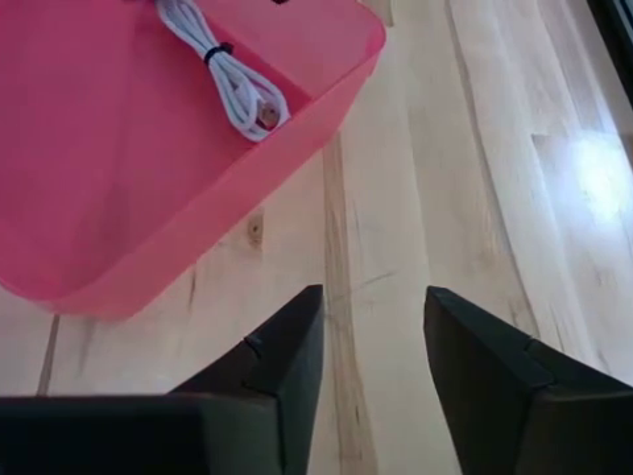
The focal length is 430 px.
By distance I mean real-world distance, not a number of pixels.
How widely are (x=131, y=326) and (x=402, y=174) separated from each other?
0.162 m

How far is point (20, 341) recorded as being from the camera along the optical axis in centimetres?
18.3

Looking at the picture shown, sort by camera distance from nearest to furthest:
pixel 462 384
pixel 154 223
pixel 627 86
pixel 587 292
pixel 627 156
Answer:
pixel 462 384 → pixel 154 223 → pixel 587 292 → pixel 627 156 → pixel 627 86

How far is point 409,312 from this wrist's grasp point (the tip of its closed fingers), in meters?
0.112

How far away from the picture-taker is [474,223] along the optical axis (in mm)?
243

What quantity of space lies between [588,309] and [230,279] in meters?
0.196

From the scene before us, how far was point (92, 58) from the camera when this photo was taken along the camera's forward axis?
0.813ft

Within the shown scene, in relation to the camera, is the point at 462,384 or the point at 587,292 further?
the point at 587,292

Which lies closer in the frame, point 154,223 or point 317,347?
point 317,347

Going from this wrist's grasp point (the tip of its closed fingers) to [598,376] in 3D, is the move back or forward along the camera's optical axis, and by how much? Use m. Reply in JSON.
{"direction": "back", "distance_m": 0.047}

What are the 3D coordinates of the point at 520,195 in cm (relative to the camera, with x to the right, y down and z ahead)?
(12.5, -2.5, 25.7)

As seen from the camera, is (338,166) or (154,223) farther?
(338,166)

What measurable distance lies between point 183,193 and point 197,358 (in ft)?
0.271

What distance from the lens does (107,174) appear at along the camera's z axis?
220 millimetres

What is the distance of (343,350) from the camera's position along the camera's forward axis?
202 mm

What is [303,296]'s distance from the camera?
3.91 inches

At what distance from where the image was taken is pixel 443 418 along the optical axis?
0.195 meters

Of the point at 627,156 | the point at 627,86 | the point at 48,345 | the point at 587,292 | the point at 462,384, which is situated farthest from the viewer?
the point at 627,86

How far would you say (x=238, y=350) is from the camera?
7.2cm

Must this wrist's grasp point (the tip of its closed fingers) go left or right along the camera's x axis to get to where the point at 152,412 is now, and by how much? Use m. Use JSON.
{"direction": "left", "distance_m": 0.030}

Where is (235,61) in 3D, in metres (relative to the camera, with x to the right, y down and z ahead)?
(-0.045, -0.098, 0.242)

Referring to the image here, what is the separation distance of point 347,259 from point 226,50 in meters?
0.137

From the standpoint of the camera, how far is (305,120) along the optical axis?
0.185 m

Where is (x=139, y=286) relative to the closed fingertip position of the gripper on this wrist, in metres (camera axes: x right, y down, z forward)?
(-0.087, 0.001, 0.066)

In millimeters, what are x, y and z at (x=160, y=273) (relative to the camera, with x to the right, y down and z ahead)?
(-64, 15, 181)

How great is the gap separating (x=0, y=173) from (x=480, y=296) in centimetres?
24.6

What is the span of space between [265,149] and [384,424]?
5.10 inches
